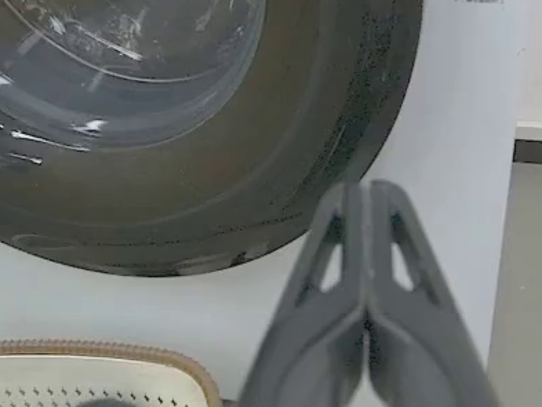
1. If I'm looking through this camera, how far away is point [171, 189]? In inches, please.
About 20 in
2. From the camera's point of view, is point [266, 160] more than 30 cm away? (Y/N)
Y
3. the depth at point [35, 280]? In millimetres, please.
About 670 mm
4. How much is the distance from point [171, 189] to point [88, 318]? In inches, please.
About 9 in
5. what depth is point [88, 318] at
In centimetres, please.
About 68 cm
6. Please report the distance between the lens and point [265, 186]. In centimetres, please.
About 47 cm
